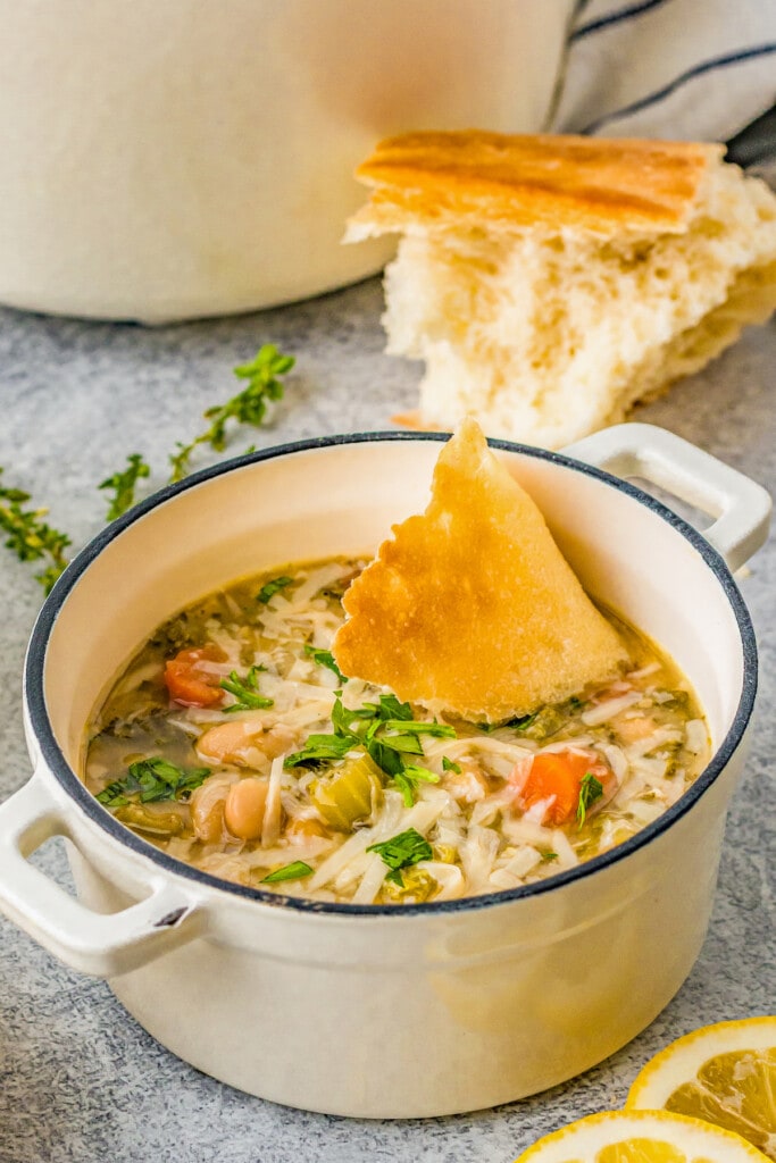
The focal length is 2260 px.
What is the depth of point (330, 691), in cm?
42.4
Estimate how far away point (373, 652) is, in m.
0.415
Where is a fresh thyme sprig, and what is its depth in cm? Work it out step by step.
Location: (239, 404)
Edges: (170, 479), (285, 356)
Size in the image = √((285 - 170)² + (479 - 356)²) = 168 px
True size ≈ 4.2 cm
Distance from the camera = focal length × true size / size in the image = 2260 × 4.2 / 168 = 56.5 cm
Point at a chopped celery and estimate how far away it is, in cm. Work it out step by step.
Location: (348, 793)
Edges: (323, 818), (376, 766)
Size in the image = √((376 - 323)² + (818 - 766)²) = 74 px
True size ≈ 1.3 cm
Distance from the camera = focal length × true size / size in the image = 2260 × 1.3 / 74 = 39.7 cm
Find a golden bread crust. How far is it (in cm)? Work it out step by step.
Location: (531, 182)
Edges: (359, 178), (701, 178)
Size in the image = 701 - 359 = 342 px
True size ≈ 8.1 cm
Distance from the camera = focal length × true size / size in the image = 2260 × 8.1 / 342 = 53.5 cm
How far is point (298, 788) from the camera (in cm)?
39.9
